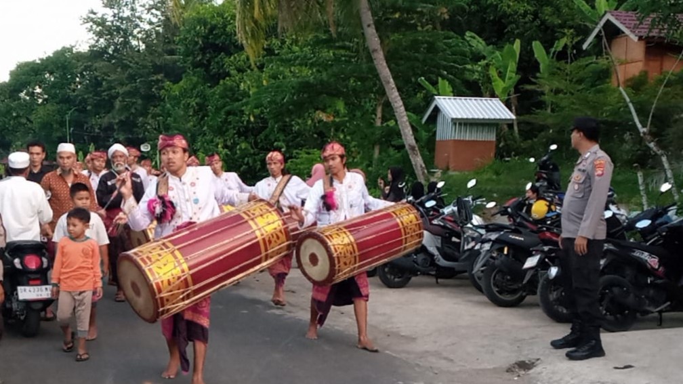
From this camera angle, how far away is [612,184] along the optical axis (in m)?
12.4

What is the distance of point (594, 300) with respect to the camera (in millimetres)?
5695

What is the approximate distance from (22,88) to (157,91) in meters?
30.1

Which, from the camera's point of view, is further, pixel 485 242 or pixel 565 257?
pixel 485 242

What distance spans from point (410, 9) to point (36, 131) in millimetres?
49958

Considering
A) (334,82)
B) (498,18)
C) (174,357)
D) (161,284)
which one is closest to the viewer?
(161,284)

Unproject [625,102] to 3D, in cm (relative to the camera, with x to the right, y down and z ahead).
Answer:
(469, -148, 1238)

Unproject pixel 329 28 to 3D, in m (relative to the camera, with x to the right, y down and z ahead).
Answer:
(-0.23, -3.19, 14.56)

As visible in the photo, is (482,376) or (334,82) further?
(334,82)

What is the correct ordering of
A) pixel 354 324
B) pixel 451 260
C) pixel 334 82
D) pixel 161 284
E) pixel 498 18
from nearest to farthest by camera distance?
pixel 161 284
pixel 354 324
pixel 451 260
pixel 334 82
pixel 498 18

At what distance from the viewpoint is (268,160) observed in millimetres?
8352

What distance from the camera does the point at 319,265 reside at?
5887 mm

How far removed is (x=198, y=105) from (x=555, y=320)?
717 inches

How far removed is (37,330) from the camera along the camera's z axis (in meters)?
6.81

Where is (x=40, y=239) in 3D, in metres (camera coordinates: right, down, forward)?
(-2.84, 0.45, 7.08)

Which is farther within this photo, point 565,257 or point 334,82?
point 334,82

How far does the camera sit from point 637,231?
710 cm

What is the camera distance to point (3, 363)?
6.00 m

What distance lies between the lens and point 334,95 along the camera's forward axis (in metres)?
15.4

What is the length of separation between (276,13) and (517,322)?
8150 millimetres

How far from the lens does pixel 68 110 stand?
182 feet

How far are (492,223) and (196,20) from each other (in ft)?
55.6

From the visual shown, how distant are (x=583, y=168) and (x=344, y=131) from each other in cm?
1139
